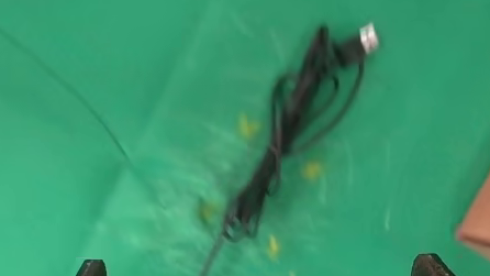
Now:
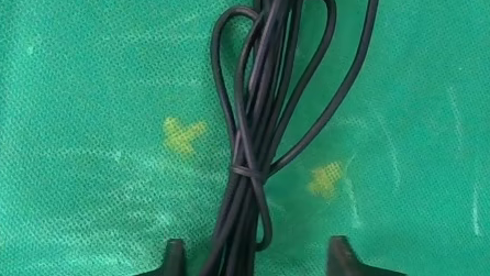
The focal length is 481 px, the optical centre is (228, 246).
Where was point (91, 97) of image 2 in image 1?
[209, 93]
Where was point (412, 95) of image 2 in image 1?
[367, 140]
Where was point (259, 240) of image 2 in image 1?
[271, 189]
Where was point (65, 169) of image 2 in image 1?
[185, 125]
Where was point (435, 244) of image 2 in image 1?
[362, 226]
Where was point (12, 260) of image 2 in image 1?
[145, 163]
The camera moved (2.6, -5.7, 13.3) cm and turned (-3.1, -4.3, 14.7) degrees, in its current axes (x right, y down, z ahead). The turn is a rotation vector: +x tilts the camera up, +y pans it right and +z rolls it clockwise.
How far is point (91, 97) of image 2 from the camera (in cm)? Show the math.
In image 1: (209, 93)
Lens distortion: small
Without the rotation = (209, 93) rotated by (3.1, 4.3, -14.7) degrees = (203, 70)
Parallax in x = 203 - 91 = 112 px
Pixels from centre = 203 - 228 = -25 px
Depth = (focal length * move right - pixels from centre * move ahead) / parallax = (481 * 2.6 - (-25) * 13.3) / 112 = (1250.6 - (-332.5)) / 112 = 1583.1 / 112 = 14.1 cm
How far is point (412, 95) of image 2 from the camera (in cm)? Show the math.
In image 1: (367, 140)
Lens distortion: small
Without the rotation = (367, 140) rotated by (3.1, 4.3, -14.7) degrees = (373, 72)
Parallax in x = 373 - 412 = -39 px
Pixels from centre = 373 - 228 = 145 px
Depth = (focal length * move right - pixels from centre * move ahead) / parallax = (481 * 2.6 - 145 * 13.3) / (-39) = (1250.6 - 1928.5) / (-39) = -677.9 / (-39) = 17.4 cm
